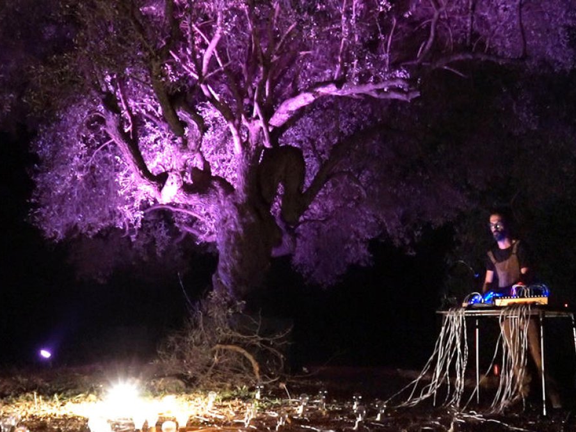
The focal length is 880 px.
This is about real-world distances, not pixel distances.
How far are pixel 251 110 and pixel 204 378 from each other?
480 centimetres

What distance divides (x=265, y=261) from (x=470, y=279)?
564 centimetres

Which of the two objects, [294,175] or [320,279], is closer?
[294,175]

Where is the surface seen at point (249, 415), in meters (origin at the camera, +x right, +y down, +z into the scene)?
(-0.36, 1.86, 8.24)

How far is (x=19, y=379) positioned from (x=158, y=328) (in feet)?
32.0

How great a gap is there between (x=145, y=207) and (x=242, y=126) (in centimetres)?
411

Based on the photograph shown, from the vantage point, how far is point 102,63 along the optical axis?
11.7 m

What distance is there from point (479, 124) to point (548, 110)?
1.12 metres

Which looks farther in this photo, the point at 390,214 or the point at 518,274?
the point at 390,214

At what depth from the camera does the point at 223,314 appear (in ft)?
38.6

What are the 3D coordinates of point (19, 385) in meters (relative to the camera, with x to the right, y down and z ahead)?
(-3.34, 2.11, 10.93)

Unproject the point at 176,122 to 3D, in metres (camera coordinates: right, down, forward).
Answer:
(-1.53, -1.28, 12.11)

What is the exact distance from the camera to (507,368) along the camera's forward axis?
967 cm

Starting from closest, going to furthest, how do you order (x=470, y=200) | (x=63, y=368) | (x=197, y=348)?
(x=197, y=348)
(x=63, y=368)
(x=470, y=200)

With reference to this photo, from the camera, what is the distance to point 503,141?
47.1 ft

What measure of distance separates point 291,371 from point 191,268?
362 inches

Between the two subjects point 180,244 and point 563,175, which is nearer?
point 563,175

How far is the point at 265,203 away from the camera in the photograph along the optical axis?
13012 millimetres

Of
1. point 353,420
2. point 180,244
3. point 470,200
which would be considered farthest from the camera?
point 180,244

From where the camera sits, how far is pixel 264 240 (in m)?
12.8

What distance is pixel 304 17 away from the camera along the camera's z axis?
1164cm

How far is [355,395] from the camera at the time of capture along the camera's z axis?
33.6 ft

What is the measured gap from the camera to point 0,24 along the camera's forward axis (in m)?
12.4
